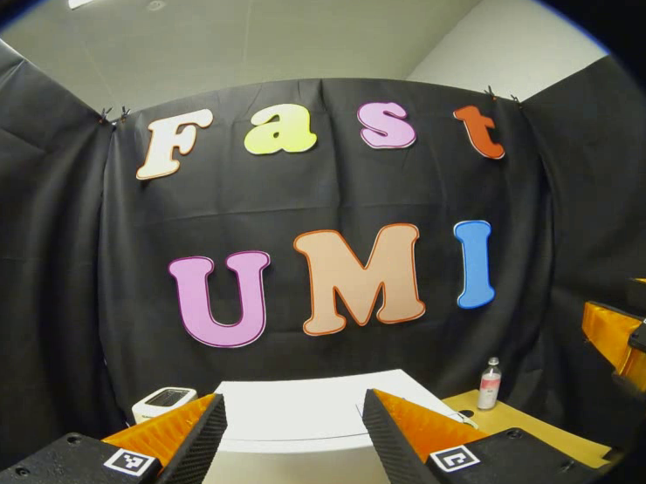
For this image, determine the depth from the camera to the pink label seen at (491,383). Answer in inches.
20.8
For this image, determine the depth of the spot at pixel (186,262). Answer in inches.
27.8
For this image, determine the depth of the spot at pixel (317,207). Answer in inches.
30.0
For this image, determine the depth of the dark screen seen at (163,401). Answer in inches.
18.4
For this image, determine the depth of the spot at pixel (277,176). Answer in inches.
30.5
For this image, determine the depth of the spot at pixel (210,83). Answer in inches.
46.5
